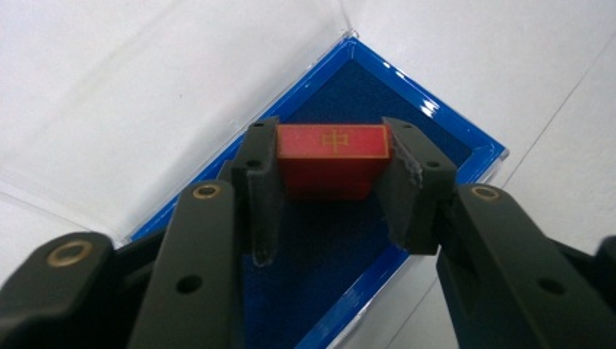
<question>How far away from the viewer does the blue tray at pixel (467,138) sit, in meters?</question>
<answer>Around 0.125 meters.</answer>
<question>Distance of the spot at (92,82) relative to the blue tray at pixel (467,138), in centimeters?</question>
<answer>Roughly 19.2 centimeters in a straight line.</answer>
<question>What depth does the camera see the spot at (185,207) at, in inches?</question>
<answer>The spot at (185,207) sits about 2.6 inches away.</answer>
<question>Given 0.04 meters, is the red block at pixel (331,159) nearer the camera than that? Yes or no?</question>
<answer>No.</answer>
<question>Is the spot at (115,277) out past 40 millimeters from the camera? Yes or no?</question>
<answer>Yes.</answer>
